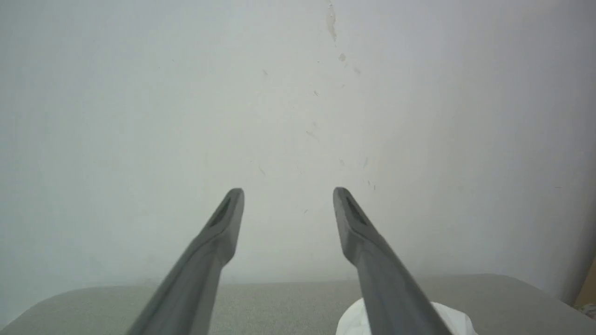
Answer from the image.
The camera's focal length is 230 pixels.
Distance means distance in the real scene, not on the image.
(1) I want to know how far pixel [237, 55] is from pixel [117, 152].
Solution: Around 33.9 centimetres
(2) How far is the pale wall located at [139, 93] from where the picture was taken?
Solution: Around 48.1 centimetres
(3) How far is pixel [259, 178] from where the picture was taken?
Solution: Around 54.3 centimetres
(4) How far does the camera sit from pixel [237, 55]?
Solution: Around 49.7 centimetres
